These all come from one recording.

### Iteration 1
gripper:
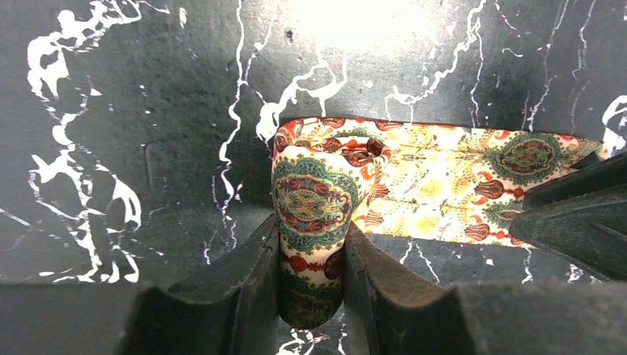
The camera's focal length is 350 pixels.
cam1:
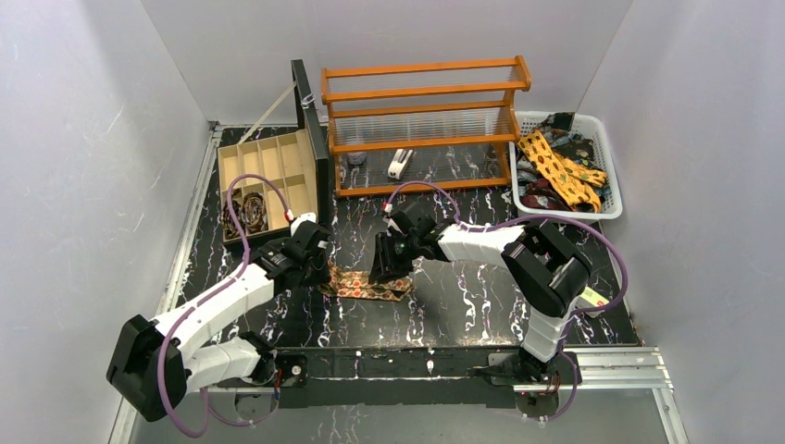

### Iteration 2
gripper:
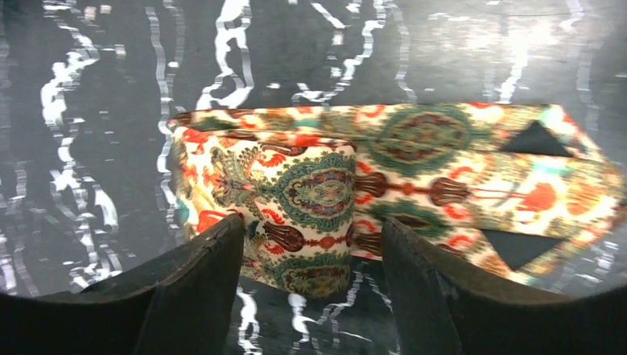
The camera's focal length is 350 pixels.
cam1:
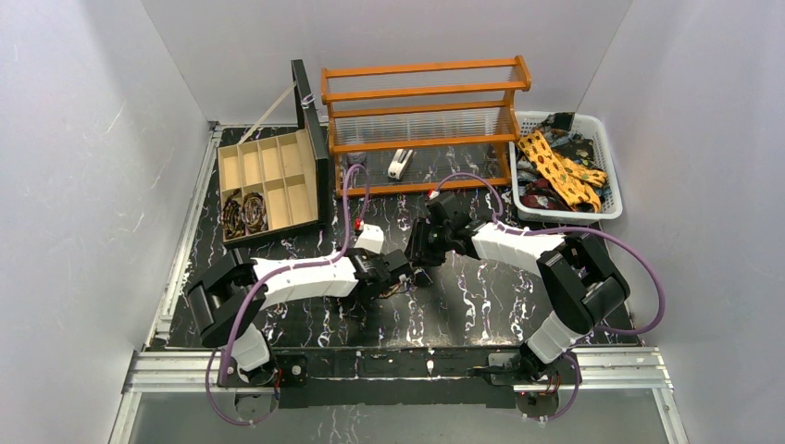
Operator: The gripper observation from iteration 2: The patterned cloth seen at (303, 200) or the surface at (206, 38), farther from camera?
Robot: It would be the surface at (206, 38).
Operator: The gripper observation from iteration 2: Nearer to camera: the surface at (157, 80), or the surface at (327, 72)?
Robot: The surface at (327, 72) is nearer the lens.
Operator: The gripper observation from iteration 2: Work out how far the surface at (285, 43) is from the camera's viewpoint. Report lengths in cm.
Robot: The depth is 16.8 cm.
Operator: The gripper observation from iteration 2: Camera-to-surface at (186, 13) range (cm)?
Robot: Around 18.2 cm.
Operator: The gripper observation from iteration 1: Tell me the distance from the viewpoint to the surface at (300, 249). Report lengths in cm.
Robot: 11.3 cm, roughly.
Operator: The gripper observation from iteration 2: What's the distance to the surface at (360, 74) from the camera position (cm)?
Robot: I'd estimate 16.0 cm.
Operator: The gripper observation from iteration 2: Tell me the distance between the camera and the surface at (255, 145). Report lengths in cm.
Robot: Estimated at 12.7 cm.
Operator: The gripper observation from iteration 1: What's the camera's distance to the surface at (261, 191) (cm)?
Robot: It's 19.8 cm away.
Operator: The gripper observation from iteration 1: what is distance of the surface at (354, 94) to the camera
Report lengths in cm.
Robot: Approximately 18.8 cm.
